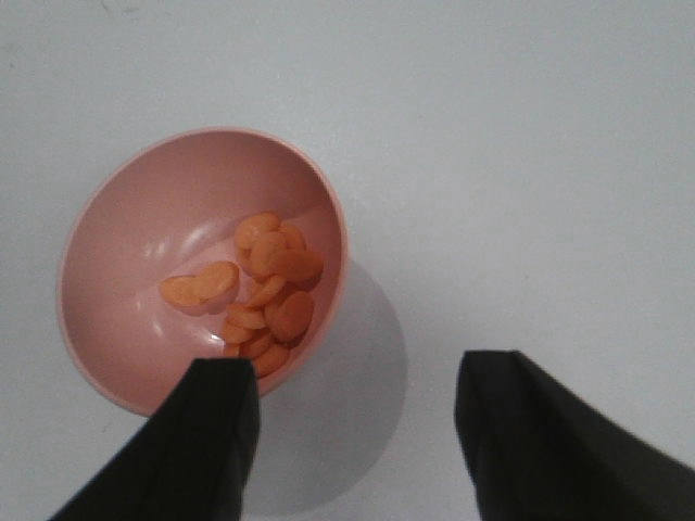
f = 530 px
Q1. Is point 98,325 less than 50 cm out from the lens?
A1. yes

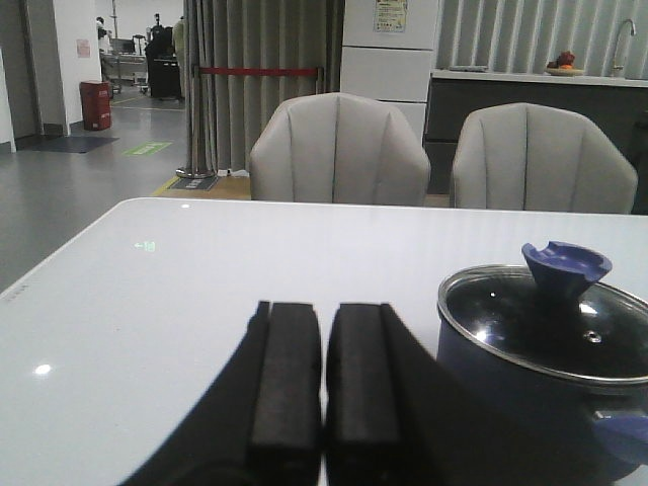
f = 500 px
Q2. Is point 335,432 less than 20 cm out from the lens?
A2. yes

